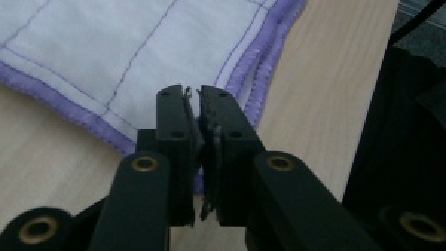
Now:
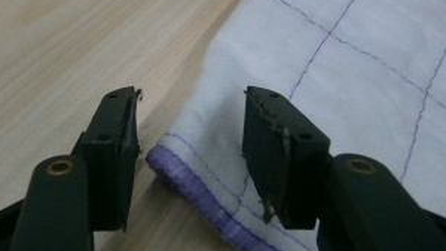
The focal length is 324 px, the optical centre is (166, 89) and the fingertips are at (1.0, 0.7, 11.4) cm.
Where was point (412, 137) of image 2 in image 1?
[169, 4]
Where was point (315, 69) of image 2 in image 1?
out of view
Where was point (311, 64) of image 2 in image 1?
out of view
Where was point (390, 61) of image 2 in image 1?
out of view
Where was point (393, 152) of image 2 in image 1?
[148, 14]
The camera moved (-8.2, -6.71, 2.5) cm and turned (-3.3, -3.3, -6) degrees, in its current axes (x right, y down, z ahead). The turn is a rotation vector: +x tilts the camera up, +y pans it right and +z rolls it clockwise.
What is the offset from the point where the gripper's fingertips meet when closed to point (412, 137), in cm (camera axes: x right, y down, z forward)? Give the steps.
In image 1: (169, 4)
Lens distortion: small
Without the rotation = (169, 4) rotated by (3.3, 3.3, 6) degrees = (198, -15)
Shift in x = 198 − 412 = -214 px
Pixels from centre = 198 − 166 = 32 px
Depth = (focal length × move right − pixels from centre × move ahead) / shift = (324 × (-8.2) − 32 × 2.5) / (-214) = (-2656.8 − 80) / (-214) = -2736.8 / (-214) = 12.8 cm
Right of the camera = (x − centre x) × depth / focal length = (412 − 166) × 12.8 / 324 = 9.7 cm
Down from the camera = (y − centre y) × depth / focal length = (137 − 89) × 12.8 / 324 = 1.9 cm
Offset = (right, down, depth) − fingertips = (9.7, 1.9, 12.8) − (1.0, 0.7, 11.4) = (8.7, 1.2, 1.4) cm
Between the fingers? no
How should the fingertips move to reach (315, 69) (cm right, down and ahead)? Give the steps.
In image 1: out of view, so can't triangulate
Depth by eye ≈ 13.5 cm
Right of the camera = (x − centre x) × depth / focal length = (315 − 166) × 13.5 / 324 = 6.2 cm
Down from the camera = (y − centre y) × depth / focal length = (69 − 89) × 13.5 / 324 = -0.8 cm
Offset = (right, down, depth) − fingertips = (6.2, -0.8, 13.5) − (1.0, 0.7, 11.4) = (5.2, -1.5, 2.1) cm
Between the fingers? no
